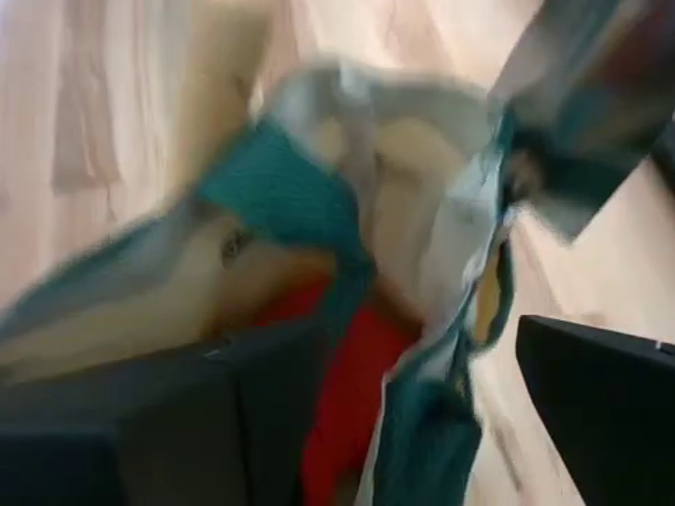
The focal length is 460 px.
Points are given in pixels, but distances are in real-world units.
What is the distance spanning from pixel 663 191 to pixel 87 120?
0.354 m

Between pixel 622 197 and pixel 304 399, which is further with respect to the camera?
pixel 622 197

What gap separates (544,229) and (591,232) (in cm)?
2.5

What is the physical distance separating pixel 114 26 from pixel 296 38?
0.133 metres

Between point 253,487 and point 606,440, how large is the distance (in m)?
0.057

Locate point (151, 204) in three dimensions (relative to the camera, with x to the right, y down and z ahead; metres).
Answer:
(-0.106, -0.028, 0.274)

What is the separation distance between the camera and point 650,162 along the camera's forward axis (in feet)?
0.846

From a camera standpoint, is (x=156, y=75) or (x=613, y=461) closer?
(x=613, y=461)

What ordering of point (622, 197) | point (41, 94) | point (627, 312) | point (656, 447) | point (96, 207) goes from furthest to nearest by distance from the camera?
point (41, 94) → point (96, 207) → point (622, 197) → point (627, 312) → point (656, 447)

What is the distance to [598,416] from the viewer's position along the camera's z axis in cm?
7.4

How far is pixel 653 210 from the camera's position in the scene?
0.240m

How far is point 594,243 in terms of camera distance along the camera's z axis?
0.233 meters

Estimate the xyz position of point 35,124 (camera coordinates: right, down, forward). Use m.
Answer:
(-0.190, -0.082, 0.308)

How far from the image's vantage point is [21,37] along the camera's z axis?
34.5 centimetres

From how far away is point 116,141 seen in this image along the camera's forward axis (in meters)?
0.298

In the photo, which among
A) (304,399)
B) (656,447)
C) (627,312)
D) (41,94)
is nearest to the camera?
(656,447)

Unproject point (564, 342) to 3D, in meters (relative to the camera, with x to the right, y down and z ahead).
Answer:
(0.042, 0.016, 0.081)

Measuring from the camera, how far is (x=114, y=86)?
1.045 ft

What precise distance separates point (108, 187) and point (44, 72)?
0.115m

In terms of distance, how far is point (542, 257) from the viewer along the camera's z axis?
233 mm

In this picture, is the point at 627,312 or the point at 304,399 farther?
the point at 627,312

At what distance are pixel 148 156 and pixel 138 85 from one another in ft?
0.204

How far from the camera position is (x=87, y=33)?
344mm
